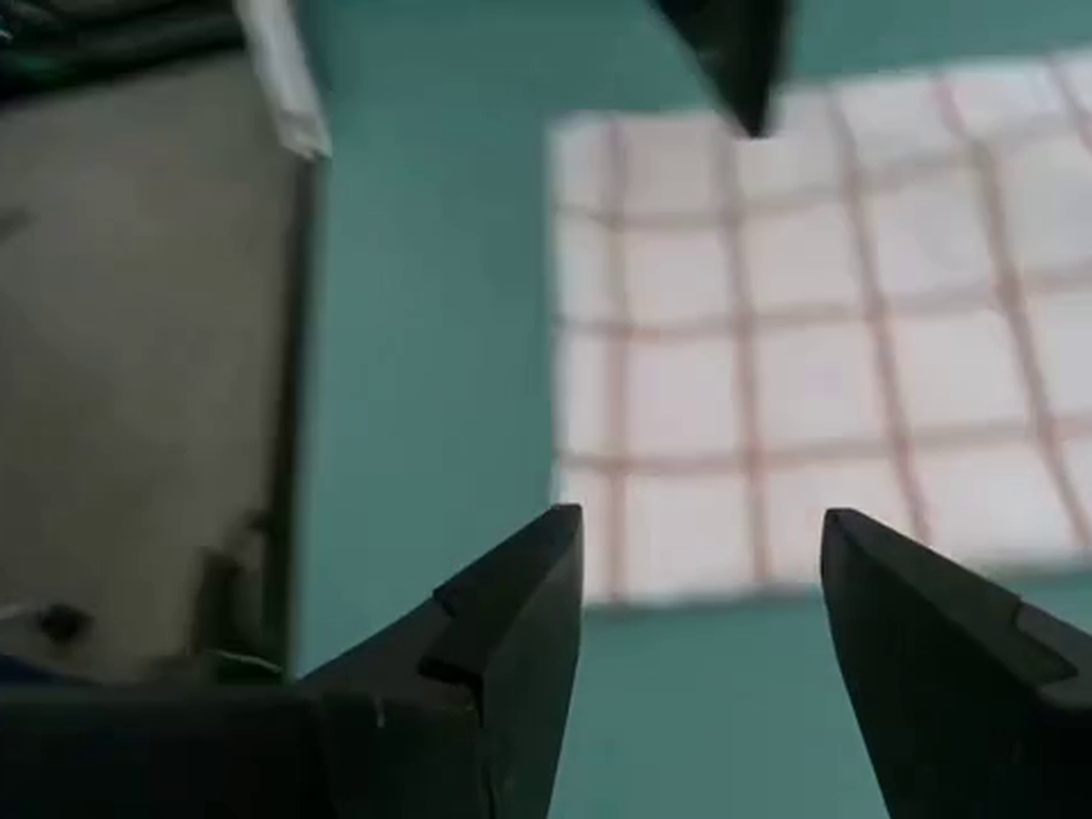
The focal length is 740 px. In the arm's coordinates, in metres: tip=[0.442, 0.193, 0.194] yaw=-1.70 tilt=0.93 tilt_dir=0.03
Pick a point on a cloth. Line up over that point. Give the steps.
Cloth: at (958, 310)
Going straight down, the gripper lands at: (757, 716)
Gap right in the image ~ 0.097 m
Gap up in the image ~ 0.156 m
Image right, in the arm's axes = (cos(yaw), sin(yaw)) = (cos(-1.70), sin(-1.70)) = (-0.129, -0.992)
Image up, in the arm's axes = (-sin(yaw), cos(yaw)) = (0.992, -0.129)
Move = gap right * image right + gap up * image up = 0.097 * (-0.129, -0.992) + 0.156 * (0.992, -0.129) = (0.142, -0.116) m
Goal = tip + move = (0.442, 0.193) + (0.142, -0.116) = (0.584, 0.077) m
Distance to move = sqrt(0.142**2 + (-0.116)**2) = 0.183 m
Lined up to begin with (within 0.02 m)? 0.183 >= 0.02, so no
